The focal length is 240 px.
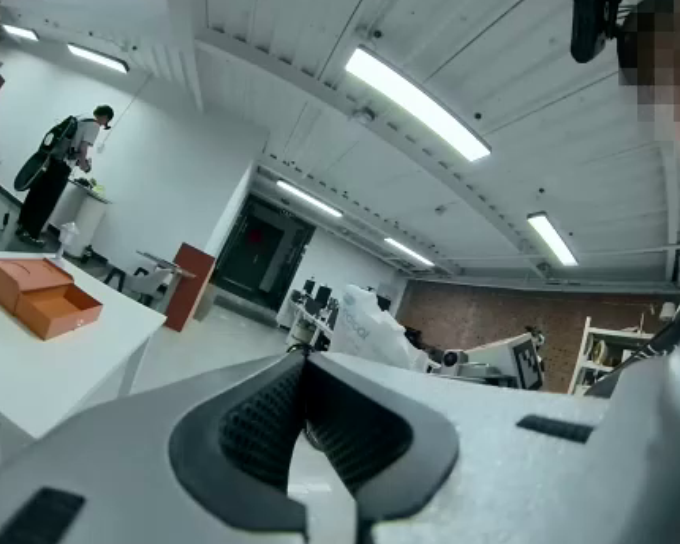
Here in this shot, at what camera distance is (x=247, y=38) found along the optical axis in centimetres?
140.4

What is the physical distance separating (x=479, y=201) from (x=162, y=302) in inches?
150.10

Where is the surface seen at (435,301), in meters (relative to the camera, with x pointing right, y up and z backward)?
(2.150, -0.681, -5.359)

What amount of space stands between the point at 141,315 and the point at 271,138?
3112mm

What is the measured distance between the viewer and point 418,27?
3.523 ft

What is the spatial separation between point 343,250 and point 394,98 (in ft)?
11.127

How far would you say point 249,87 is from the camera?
2062 mm

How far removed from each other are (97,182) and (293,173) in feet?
9.622

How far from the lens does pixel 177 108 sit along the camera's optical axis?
2.248 meters

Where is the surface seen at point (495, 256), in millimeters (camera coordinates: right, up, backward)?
(2762, 197, -3970)

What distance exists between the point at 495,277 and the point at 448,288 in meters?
1.075

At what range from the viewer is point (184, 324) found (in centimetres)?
246.9

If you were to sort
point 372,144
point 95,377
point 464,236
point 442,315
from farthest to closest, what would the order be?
point 442,315, point 464,236, point 372,144, point 95,377

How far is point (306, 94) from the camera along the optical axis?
1751mm

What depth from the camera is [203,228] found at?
2.584 metres

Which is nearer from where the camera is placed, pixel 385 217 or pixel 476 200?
pixel 476 200

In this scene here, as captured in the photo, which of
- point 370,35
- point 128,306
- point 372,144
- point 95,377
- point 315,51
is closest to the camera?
point 95,377

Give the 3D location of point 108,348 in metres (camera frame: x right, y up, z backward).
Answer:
(-0.569, -0.221, -0.432)

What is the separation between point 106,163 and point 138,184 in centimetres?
55.7

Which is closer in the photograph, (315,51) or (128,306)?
(128,306)

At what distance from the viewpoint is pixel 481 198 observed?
2.706 meters

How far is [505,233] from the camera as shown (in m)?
2.972

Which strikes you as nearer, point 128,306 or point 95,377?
point 95,377
